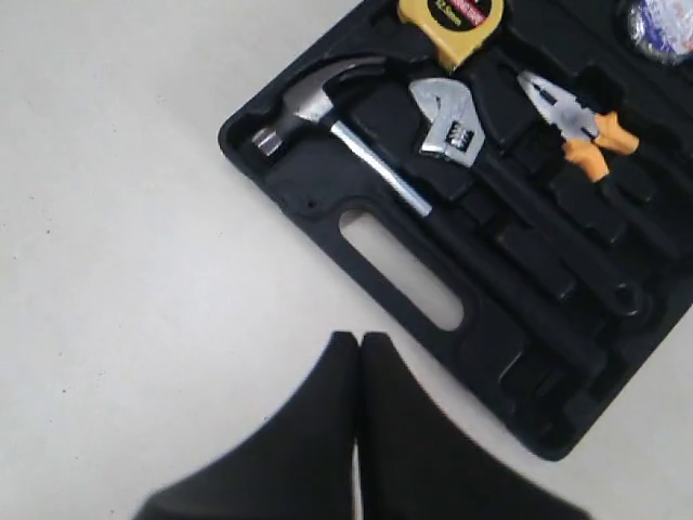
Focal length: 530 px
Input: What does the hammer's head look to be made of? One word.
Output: Metal
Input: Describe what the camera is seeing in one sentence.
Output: An open black tool case holding several hand tools lies on a pale surface, with dark gripper fingers at the bottom of the view.
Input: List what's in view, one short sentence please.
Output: I can see a claw hammer, an adjustable wrench, pliers, a yellow tape measure, a black case and the gripper.
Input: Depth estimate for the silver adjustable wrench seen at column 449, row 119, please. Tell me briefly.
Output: About 33.5 centimeters from the camera.
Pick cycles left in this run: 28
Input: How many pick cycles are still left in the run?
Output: 28 pick cycles
